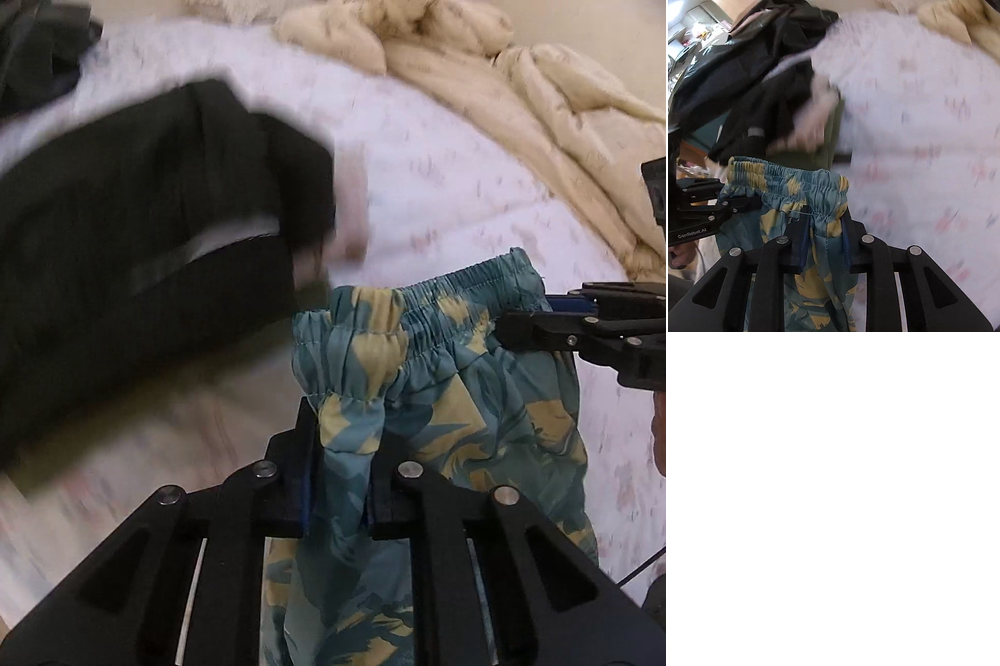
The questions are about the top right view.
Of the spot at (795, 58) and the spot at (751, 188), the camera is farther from the spot at (795, 58).
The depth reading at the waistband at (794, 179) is 116 millimeters.
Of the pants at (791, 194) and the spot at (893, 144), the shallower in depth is the pants at (791, 194).
